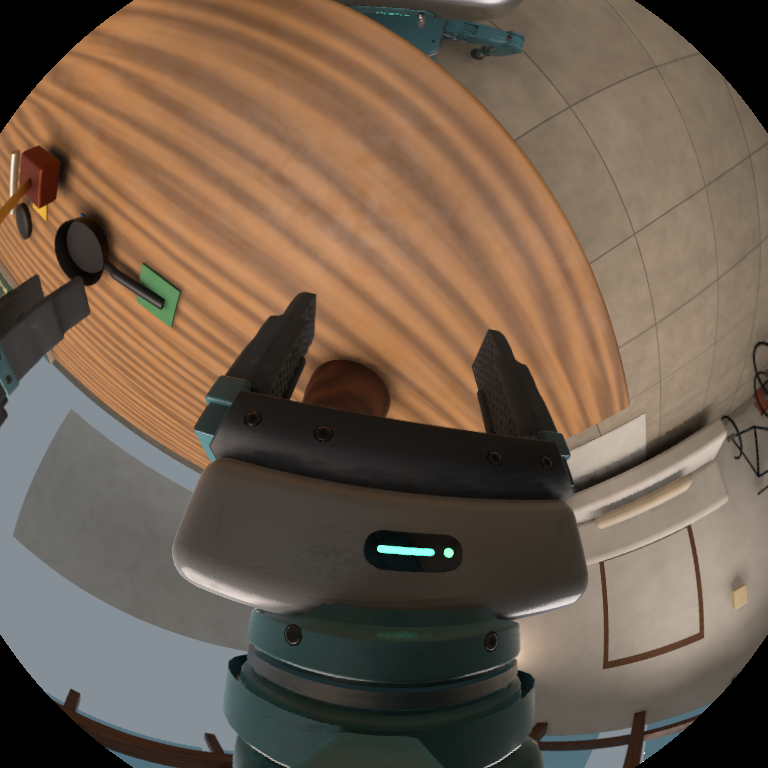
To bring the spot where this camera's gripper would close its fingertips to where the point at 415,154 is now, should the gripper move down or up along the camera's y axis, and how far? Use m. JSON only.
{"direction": "up", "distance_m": 0.210}

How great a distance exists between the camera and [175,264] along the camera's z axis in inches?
12.66

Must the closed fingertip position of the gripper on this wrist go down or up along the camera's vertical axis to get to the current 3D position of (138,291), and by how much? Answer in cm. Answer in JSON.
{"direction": "up", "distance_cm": 13.2}

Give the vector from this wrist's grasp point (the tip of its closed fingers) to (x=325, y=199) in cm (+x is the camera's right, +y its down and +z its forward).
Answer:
(-7.6, -18.1, 11.1)

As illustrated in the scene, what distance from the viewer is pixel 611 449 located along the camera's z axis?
1.91 meters

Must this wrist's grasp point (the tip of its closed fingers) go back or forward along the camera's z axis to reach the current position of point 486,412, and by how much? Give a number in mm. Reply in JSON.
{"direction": "back", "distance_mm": 24}

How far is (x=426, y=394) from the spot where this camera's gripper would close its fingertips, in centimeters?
34.2

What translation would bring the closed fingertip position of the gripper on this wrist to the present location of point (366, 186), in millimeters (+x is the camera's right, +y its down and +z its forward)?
(-28, -187, 98)

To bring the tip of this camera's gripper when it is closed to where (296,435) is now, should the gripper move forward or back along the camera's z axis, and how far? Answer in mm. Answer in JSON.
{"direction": "back", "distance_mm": 90}

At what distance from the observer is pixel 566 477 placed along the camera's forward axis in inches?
2.50

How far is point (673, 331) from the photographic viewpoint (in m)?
1.00

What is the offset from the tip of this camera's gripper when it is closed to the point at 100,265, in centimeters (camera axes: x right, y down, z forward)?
(-56.2, -20.2, 14.6)

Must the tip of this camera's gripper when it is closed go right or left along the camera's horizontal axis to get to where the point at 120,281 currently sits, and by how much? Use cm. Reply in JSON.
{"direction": "left", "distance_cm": 47.4}

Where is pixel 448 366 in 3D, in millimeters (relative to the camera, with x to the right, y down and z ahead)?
(102, -28, 430)

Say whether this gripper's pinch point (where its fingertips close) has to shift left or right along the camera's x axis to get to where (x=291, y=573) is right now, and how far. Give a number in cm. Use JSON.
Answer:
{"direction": "left", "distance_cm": 2.5}

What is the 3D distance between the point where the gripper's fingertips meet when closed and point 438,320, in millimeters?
237

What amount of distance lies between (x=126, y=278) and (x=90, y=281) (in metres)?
0.13

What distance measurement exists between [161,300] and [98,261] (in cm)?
20.1

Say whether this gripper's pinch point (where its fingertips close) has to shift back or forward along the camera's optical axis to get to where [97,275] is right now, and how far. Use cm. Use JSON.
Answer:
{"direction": "forward", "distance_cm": 14.9}
